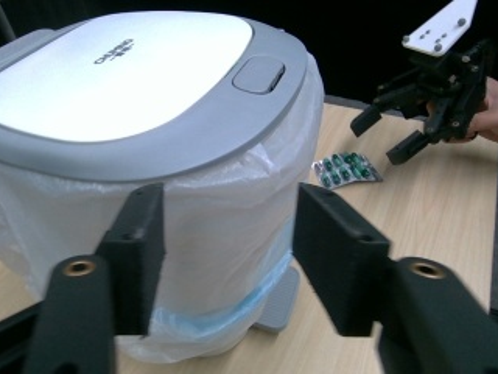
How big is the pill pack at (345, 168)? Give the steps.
True size ≈ 7.7 cm
Endpoints: (315, 173), (372, 165)
Apparent size = √((372 − 315)² + (173 − 165)²) = 58 px
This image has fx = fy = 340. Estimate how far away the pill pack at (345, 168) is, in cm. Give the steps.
Depth = focal length × true size / apparent size = 340 × 7.7 / 58 = 45.1 cm
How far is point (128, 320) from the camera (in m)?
0.077
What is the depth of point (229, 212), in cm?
16.1
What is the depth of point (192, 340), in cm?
24.0
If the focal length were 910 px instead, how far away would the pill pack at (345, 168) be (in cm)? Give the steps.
Depth = focal length × true size / apparent size = 910 × 7.7 / 58 = 120.8 cm
